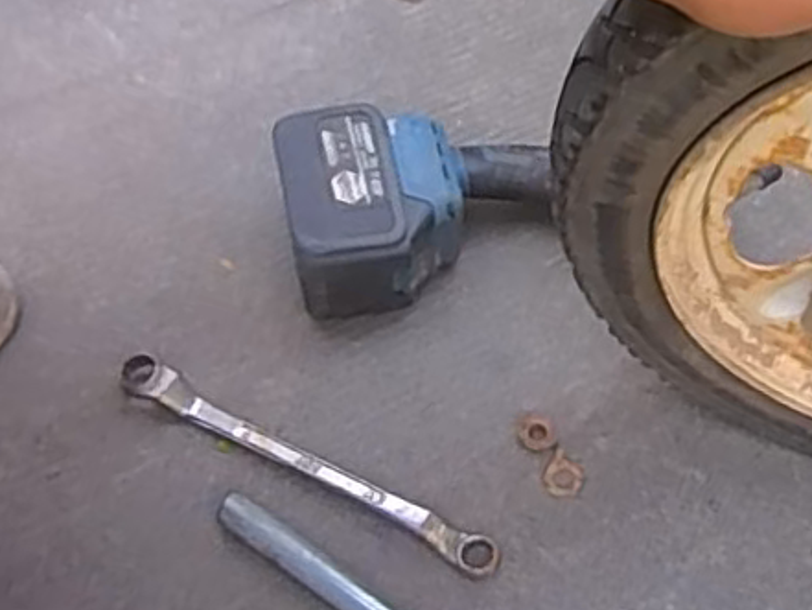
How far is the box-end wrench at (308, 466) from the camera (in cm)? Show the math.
Opposite edges: (122, 365), (497, 566)
Physical size parallel to the image plane: about 25.0 cm
Size in the image = sqrt((497 - 122)^2 + (566 - 365)^2) = 425 px
Focal length: about 1030 px
Distance = focal length * physical size / size in the image = 1030 * 25.0 / 425 = 60.6 cm
